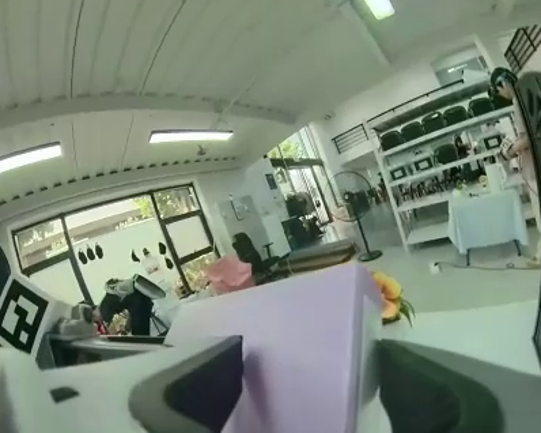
### Compute the norm of the vector from point (199, 64) to point (203, 221).
[A] 5.95m [B] 10.99m [C] 3.22m
C

### From the camera's point of view, which is nearer: point (140, 270) or point (309, 206)?
[A] point (309, 206) [B] point (140, 270)
B

### Point (132, 157) closer than point (381, 157)?
[A] Yes [B] No
B

### Who's closer to the camera, point (203, 221) or point (306, 263)?
[A] point (306, 263) [B] point (203, 221)
A

### I'd like the distance from the camera to point (199, 64).
[A] 3.23m [B] 1.19m [C] 5.33m [D] 1.96m
D

### Measure the straight-line distance from point (381, 157) to point (132, 157).
[A] 0.40m [B] 1.80m [C] 0.85m [D] 3.79m
D

### How far off is point (309, 206) from point (140, 270)?
[A] 4.34m [B] 2.88m
A

